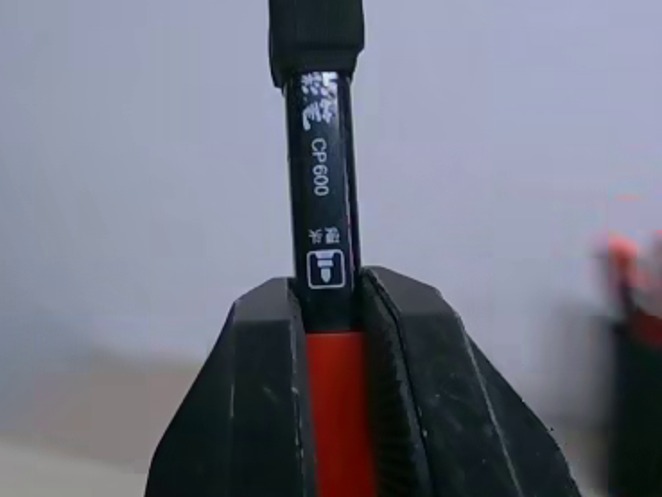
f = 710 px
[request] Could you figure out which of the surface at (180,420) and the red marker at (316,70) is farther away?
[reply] The red marker at (316,70) is more distant.
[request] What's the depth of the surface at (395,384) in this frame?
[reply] Its depth is about 72 mm.
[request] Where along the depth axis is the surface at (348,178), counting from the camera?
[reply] I'd say 103 mm.
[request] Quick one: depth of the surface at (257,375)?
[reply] 71 mm from the camera.
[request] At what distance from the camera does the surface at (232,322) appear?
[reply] 82 mm, roughly.
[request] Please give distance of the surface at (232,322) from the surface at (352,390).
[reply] ~19 mm
